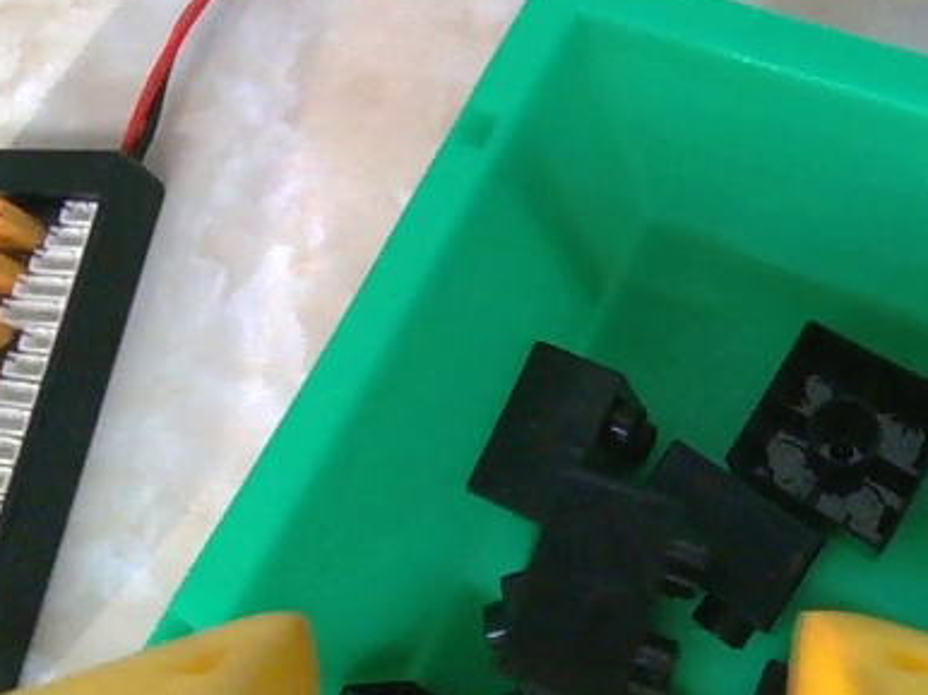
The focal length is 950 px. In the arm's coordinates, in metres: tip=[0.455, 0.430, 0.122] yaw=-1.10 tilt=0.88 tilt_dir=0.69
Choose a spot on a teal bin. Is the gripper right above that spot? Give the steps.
Teal bin: pixel (676, 174)
Going straight down, the gripper lands at: (630, 671)
Offset right in the image ≈ 0.007 m
Offset up in the image ≈ 0.092 m
Image right, in the arm's axes = (cos(yaw), sin(yaw)) = (cos(-1.10), sin(-1.10)) = (0.454, -0.891)
Image up, in the arm's axes = (-sin(yaw), cos(yaw)) = (0.891, 0.454)
Move = offset right × image right + offset up × image up = 0.007 × (0.454, -0.891) + 0.092 × (0.891, 0.454) = (0.085, 0.036) m
Target = tip + move = (0.455, 0.430) + (0.085, 0.036) = (0.540, 0.466) m
Distance to move = √(0.085² + 0.036²) = 0.092 m
Lined up (within 0.02 m)? 0.092 ≥ 0.02, so no
